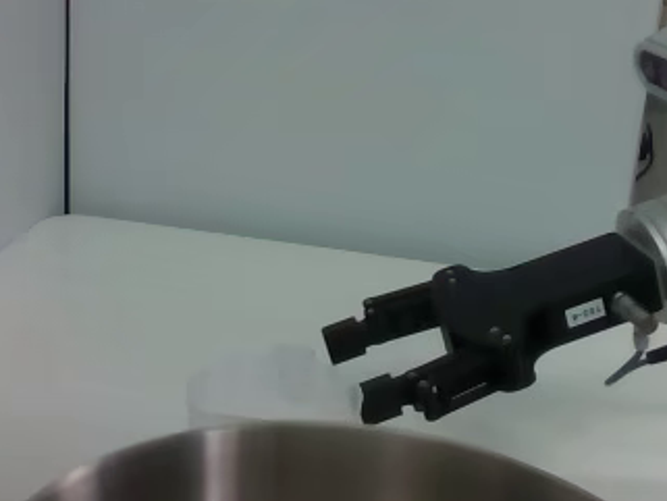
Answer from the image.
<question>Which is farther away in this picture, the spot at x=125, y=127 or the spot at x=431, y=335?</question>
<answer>The spot at x=125, y=127.</answer>
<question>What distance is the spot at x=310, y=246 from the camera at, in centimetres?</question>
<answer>87.8 cm.</answer>
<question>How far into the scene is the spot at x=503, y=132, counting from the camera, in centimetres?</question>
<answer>82.9 cm.</answer>
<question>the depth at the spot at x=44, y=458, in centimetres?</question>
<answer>59.0 cm.</answer>
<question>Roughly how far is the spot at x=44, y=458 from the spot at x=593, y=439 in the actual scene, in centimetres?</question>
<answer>27.0 cm.</answer>
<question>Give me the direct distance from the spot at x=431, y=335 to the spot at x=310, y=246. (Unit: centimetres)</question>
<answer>15.6 cm.</answer>
